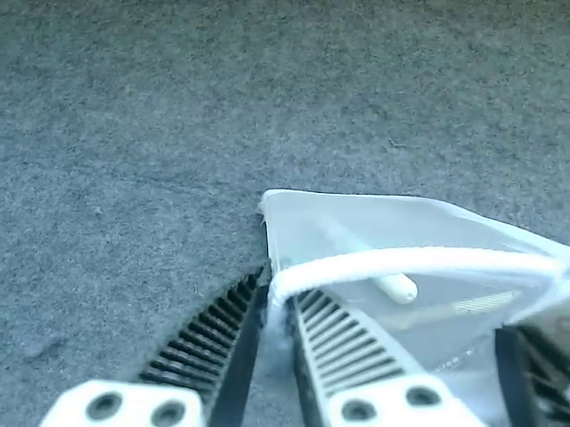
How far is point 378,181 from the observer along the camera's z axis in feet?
1.051

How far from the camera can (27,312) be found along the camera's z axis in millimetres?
297

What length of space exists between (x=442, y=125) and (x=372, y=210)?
0.324ft

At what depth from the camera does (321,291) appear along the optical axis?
11.9 centimetres

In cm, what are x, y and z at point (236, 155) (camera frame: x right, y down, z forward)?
(-4.0, -4.8, 33.1)

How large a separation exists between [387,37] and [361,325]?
32.9cm

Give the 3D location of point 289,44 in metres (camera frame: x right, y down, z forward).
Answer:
(0.004, -0.153, 0.364)

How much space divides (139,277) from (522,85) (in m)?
0.351

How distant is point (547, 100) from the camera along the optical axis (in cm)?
33.9

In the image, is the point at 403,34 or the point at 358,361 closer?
the point at 358,361

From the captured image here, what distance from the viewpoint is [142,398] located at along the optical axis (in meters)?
0.072

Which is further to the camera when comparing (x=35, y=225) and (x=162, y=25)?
(x=162, y=25)

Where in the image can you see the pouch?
(401, 231)

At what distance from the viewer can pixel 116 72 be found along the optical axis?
1.181 feet

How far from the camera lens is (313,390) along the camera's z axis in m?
0.084

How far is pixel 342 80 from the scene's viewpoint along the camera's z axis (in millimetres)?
350

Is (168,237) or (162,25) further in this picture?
(162,25)

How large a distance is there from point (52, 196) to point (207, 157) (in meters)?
0.127
